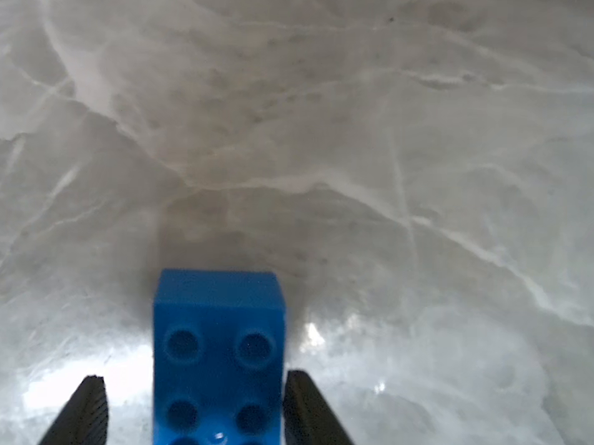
the depth at point x=88, y=349, in cm? Tell me briefly.
=> Point x=88, y=349 is at a depth of 11.6 cm.
If I'm looking through this camera, how far away is point x=99, y=381, in cm? Tell me briefly.
=> The z-distance from the camera to point x=99, y=381 is 9.0 cm.
How much distance separates the camera from point x=243, y=396, in cm? Tell me briefly.
=> Relative to the camera, point x=243, y=396 sits at a depth of 10.4 cm.
